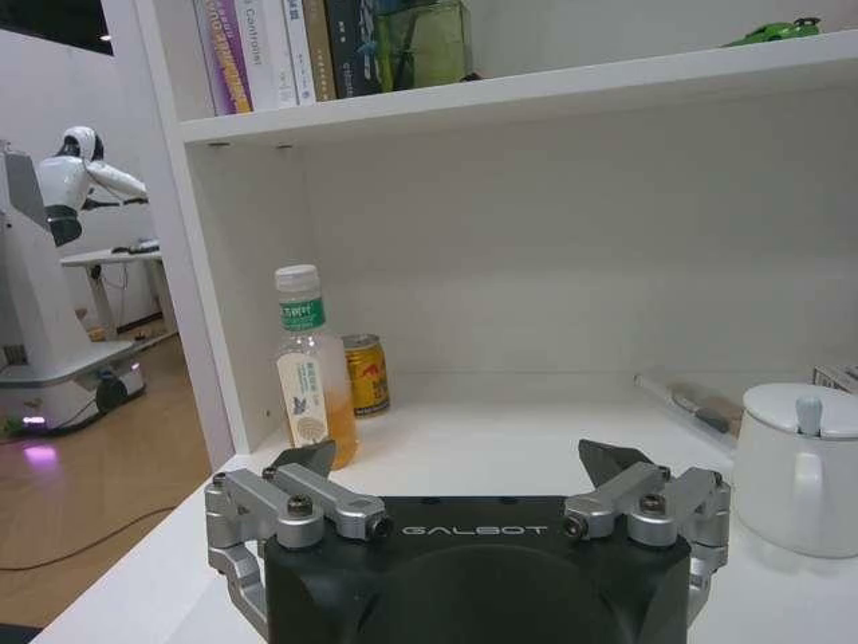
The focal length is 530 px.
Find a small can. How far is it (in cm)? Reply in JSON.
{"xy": [363, 374], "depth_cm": 61.6}
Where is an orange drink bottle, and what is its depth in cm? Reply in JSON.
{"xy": [307, 369], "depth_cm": 49.6}
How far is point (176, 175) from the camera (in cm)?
49.3
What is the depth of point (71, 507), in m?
1.87
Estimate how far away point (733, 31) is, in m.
0.56
